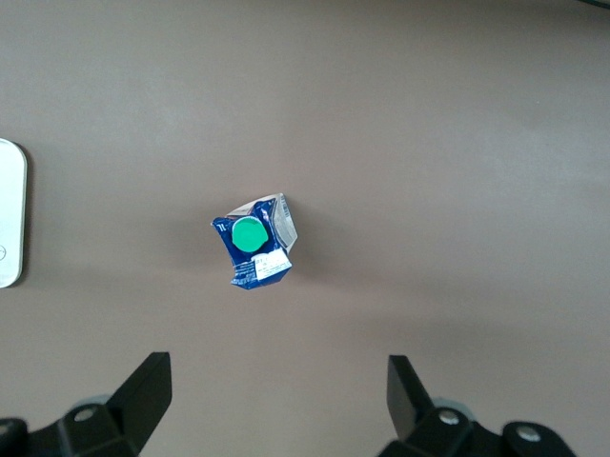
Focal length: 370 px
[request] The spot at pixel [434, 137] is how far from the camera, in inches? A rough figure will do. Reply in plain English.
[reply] The scene depth at the spot at pixel [434, 137] is 21 in.
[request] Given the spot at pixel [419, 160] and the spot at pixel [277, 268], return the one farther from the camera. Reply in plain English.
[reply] Between the spot at pixel [419, 160] and the spot at pixel [277, 268], the object deeper in the scene is the spot at pixel [419, 160].
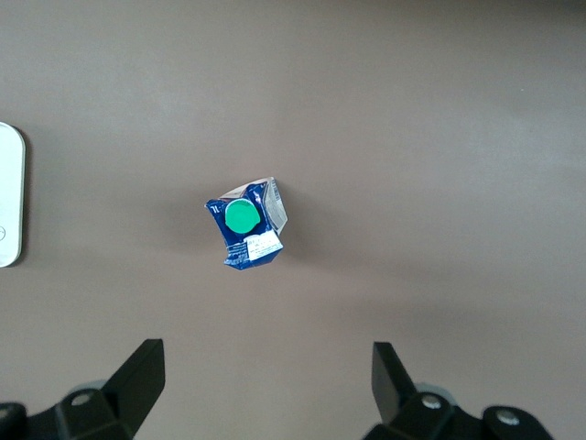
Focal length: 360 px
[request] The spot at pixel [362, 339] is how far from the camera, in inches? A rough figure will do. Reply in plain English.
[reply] The scene depth at the spot at pixel [362, 339] is 23 in.
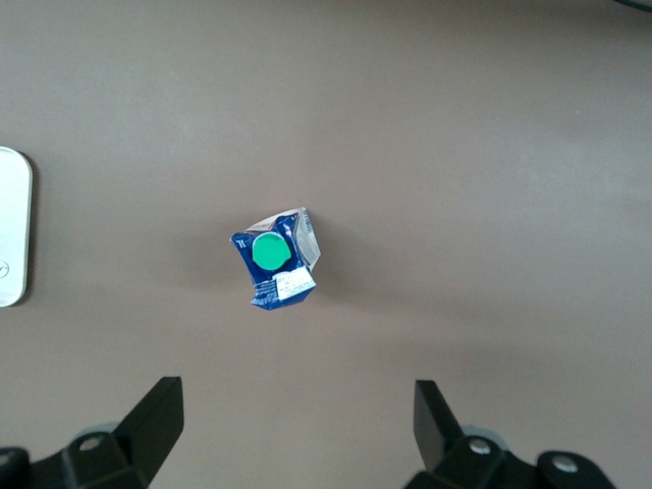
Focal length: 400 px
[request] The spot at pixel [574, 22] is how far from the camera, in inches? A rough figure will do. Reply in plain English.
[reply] The scene depth at the spot at pixel [574, 22] is 20 in.
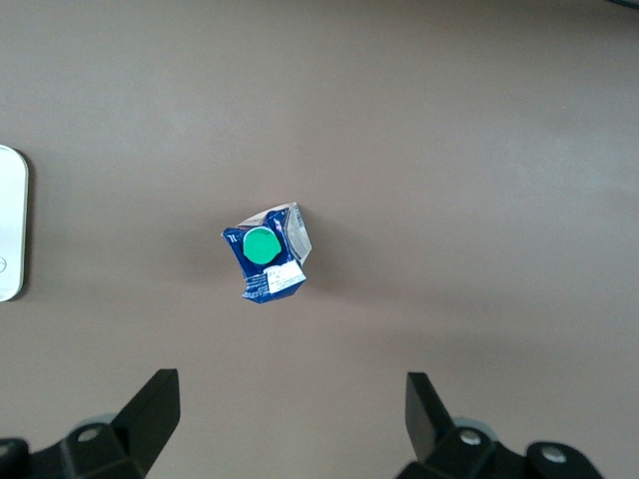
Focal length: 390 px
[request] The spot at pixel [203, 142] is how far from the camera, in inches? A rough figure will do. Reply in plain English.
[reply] The scene depth at the spot at pixel [203, 142] is 21 in.
